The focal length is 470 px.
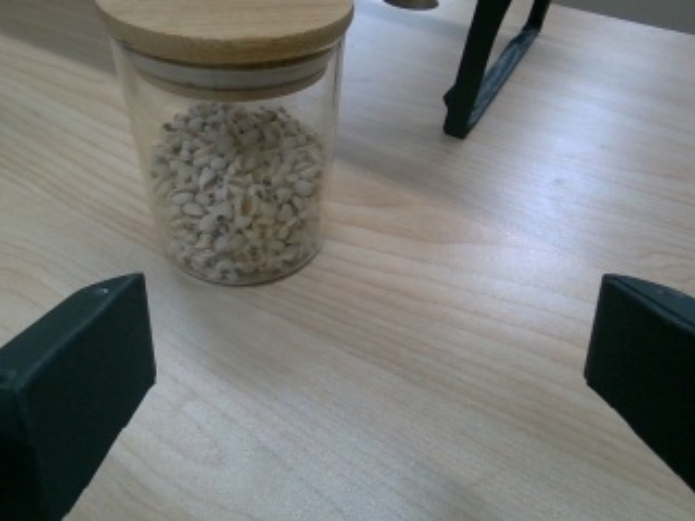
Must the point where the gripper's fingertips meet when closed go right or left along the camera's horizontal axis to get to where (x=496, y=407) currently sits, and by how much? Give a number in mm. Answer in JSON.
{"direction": "right", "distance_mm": 43}

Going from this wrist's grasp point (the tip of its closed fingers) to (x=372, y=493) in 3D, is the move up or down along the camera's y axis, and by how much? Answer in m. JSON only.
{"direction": "down", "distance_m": 0.058}

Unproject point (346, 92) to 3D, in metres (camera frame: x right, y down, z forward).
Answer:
(-0.001, -0.108, 0.304)

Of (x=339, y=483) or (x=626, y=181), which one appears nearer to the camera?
(x=339, y=483)

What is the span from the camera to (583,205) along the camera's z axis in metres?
0.236

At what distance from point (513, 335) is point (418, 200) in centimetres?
8.3

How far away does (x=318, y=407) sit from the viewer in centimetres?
14.7

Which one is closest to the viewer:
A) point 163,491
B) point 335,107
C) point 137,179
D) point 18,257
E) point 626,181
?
point 163,491

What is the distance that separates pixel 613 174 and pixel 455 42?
180 mm

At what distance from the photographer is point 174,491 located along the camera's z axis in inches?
4.91

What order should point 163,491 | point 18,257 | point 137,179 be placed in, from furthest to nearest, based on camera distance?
point 137,179 → point 18,257 → point 163,491

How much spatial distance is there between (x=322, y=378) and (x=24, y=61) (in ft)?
0.962

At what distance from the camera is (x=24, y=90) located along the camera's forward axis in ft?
0.887

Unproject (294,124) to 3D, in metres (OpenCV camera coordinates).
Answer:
(-0.016, -0.041, 0.142)

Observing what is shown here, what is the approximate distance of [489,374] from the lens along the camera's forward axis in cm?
16.2

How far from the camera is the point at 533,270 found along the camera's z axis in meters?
0.200

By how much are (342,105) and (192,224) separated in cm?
16.2

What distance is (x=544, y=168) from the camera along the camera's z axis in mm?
258

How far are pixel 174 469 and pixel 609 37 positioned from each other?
0.458 meters

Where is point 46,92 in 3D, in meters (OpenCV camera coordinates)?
(-0.177, -0.099, 0.270)

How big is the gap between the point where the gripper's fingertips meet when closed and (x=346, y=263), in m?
0.081

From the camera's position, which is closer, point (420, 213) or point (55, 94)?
point (420, 213)

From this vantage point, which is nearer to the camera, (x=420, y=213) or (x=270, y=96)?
(x=270, y=96)

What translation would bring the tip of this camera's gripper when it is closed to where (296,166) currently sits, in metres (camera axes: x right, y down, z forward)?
(-0.021, -0.037, 0.040)

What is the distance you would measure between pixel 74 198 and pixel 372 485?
0.174 metres

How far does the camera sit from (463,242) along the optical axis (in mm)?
210

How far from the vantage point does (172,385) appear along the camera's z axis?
0.483 ft
